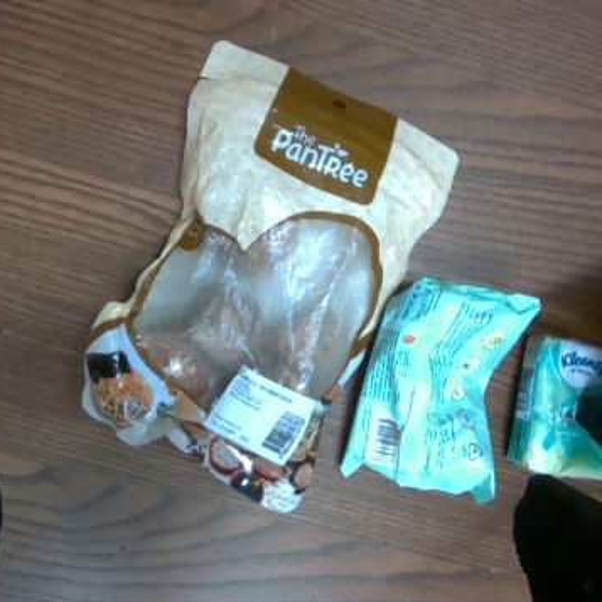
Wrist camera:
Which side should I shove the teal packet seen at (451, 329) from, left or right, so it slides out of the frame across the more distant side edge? Right
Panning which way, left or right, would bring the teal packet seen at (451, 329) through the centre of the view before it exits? Right
